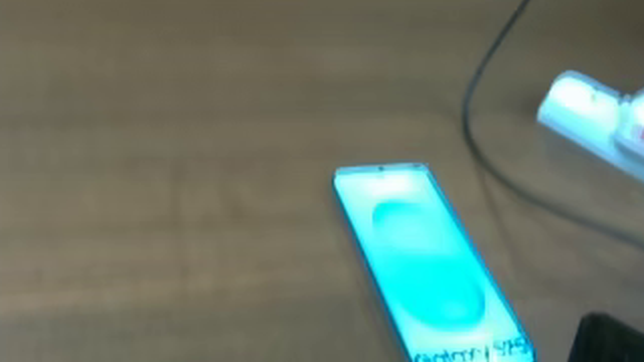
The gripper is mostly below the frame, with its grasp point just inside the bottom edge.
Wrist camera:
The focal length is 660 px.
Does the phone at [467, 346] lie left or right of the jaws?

Right

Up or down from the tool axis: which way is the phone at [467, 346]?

Down

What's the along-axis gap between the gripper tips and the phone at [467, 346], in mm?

177 millimetres

